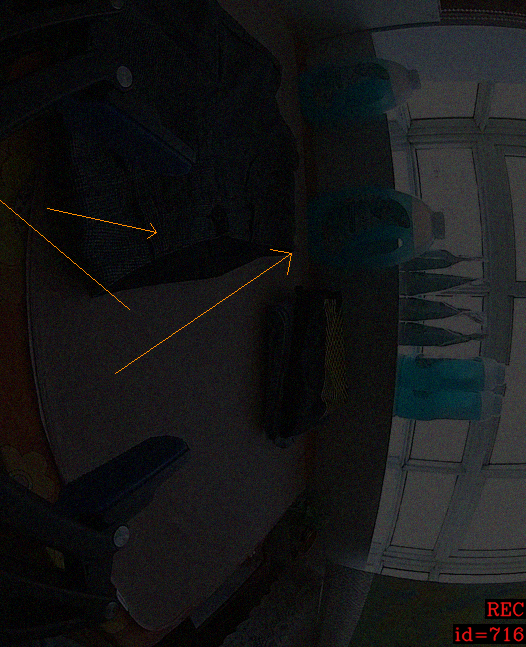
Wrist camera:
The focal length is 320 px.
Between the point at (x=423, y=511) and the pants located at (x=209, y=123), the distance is 193.8 cm.
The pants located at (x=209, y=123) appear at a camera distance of 30.0 cm.
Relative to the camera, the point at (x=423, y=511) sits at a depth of 137.7 cm.
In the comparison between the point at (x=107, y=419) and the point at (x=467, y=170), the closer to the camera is the point at (x=107, y=419).
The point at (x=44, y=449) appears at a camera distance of 19.6 cm.
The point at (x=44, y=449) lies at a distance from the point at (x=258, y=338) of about 33.8 cm.
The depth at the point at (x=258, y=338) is 47.6 cm.
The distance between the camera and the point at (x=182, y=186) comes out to 27.9 cm.
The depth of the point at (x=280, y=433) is 49.7 cm.
